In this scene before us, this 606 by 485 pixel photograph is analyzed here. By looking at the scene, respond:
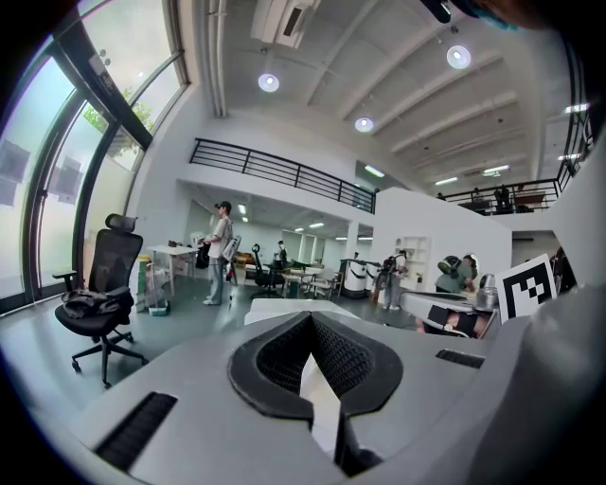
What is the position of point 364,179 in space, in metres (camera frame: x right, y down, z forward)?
(2.683, -2.970, 6.207)

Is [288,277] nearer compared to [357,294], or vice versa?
[288,277]

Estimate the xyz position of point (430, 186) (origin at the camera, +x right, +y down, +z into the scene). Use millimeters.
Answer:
(6581, -3009, 5993)

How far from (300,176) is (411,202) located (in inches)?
126.46

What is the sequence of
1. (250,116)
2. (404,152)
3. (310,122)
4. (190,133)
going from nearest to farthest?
(190,133), (250,116), (310,122), (404,152)

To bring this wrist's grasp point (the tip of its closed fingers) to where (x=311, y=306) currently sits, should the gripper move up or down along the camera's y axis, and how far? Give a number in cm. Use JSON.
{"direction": "down", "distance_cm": 41.0}

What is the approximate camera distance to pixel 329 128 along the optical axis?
4148 millimetres

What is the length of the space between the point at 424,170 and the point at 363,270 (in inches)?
238.74

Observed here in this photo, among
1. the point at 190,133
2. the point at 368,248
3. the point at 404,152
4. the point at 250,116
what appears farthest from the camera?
the point at 368,248

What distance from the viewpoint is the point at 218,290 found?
2.075 m

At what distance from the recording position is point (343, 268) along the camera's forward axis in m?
3.883

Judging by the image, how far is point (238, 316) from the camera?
1.839 metres

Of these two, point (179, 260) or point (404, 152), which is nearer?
point (179, 260)

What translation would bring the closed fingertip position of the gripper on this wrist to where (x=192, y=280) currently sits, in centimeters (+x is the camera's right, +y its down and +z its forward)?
(-262.1, 83.0, 260.0)

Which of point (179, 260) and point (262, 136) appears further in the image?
point (262, 136)

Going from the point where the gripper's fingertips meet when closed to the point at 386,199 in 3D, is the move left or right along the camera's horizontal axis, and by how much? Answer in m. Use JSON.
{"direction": "right", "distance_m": 2.609}

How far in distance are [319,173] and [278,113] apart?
7.893 ft

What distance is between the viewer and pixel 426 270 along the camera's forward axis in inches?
105.66

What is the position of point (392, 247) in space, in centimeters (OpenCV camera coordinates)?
(243.8, 15.6, 375.8)

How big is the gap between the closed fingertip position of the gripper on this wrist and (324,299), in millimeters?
3391

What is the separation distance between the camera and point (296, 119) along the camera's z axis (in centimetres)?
377.0

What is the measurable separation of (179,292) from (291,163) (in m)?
4.071

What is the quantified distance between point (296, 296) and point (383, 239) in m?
3.103

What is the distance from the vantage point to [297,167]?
3.928 metres

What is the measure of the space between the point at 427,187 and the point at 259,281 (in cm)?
882.5

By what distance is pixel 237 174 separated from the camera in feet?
10.547

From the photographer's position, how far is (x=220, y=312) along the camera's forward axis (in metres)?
1.818
